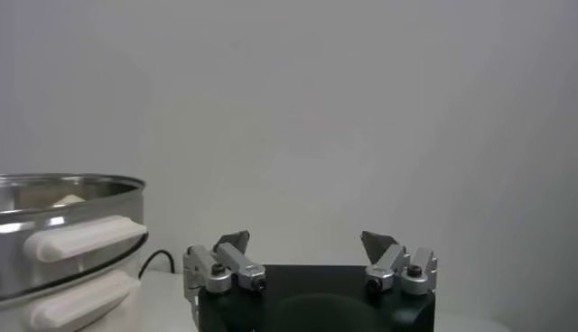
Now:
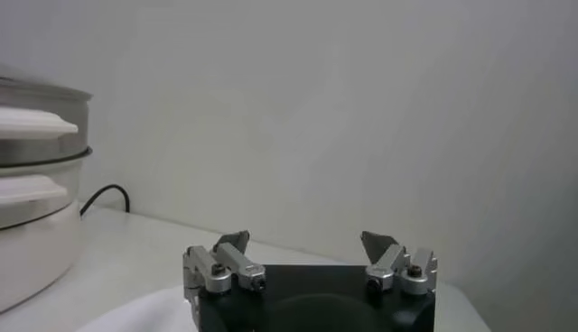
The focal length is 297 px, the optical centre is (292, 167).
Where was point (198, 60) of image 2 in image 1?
[226, 128]
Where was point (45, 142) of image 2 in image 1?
[118, 240]
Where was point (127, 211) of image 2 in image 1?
[173, 272]
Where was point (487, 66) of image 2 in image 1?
[499, 107]
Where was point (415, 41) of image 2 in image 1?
[427, 91]
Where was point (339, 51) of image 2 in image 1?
[356, 108]
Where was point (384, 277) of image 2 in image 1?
on the gripper
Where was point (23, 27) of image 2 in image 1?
[71, 115]
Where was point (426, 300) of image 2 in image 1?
on the gripper
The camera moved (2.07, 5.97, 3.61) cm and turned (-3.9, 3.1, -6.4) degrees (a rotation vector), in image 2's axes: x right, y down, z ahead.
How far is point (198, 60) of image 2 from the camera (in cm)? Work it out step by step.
Match in image 1: (226, 128)
Lens distortion: small
With the camera's turn undone = (226, 128) rotated by (3.9, -3.1, 6.4) degrees = (214, 98)
Parallax in y = 98 - 60 = 38 px
Pixels from centre = 98 - 167 = -69 px
Depth = (focal length · move down - pixels from centre · move ahead) / parallax = (297 · 5.97 - (-69) · 3.61) / 38 = (1773.09 - (-249.09)) / 38 = 2022.18 / 38 = 53.2 cm
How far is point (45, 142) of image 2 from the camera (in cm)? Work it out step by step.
Match in image 1: (118, 240)
Lens distortion: small
With the camera's turn undone = (118, 240) rotated by (3.9, -3.1, 6.4) degrees = (92, 200)
Parallax in y = 200 - 142 = 58 px
Pixels from centre = 200 - 167 = 33 px
Depth = (focal length · move down - pixels from centre · move ahead) / parallax = (297 · 5.97 - 33 · 3.61) / 58 = (1773.09 - 119.13) / 58 = 1653.96 / 58 = 28.5 cm
